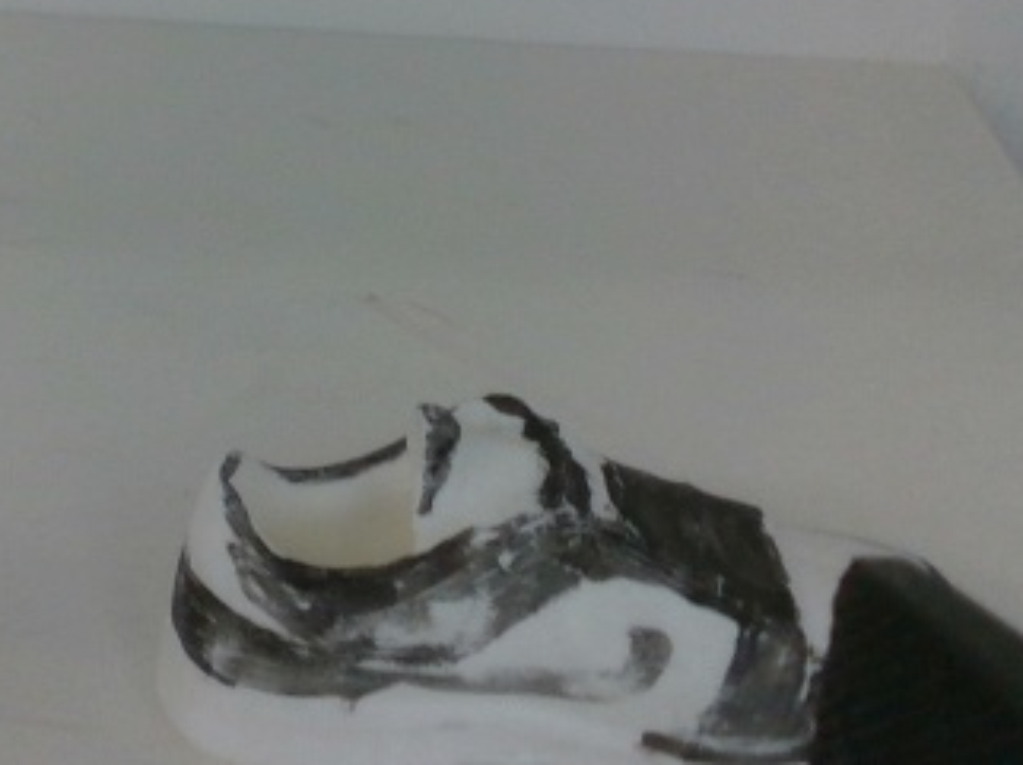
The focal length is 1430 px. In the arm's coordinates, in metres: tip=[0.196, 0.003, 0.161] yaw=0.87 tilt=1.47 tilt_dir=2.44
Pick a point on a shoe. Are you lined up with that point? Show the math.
Shoe: pixel (497, 588)
Where the gripper would land if lowered straight down: below the image
Error right in the image ≈ 0.023 m
Error up in the image ≈ 0.117 m
Image right, in the arm's axes = (cos(yaw), sin(yaw)) = (cos(0.87), sin(0.87)) = (0.645, 0.764)
Image up, in the arm's axes = (-sin(yaw), cos(yaw)) = (-0.764, 0.645)
Move = error right × image right + error up × image up = 0.023 × (0.645, 0.764) + 0.117 × (-0.764, 0.645) = (-0.075, 0.093) m
Goal = tip + move = (0.196, 0.003) + (-0.075, 0.093) = (0.121, 0.096) m
Distance to move = √((-0.075)² + 0.093²) = 0.119 m
Lined up (within 0.02 m)? 0.119 ≥ 0.02, so no
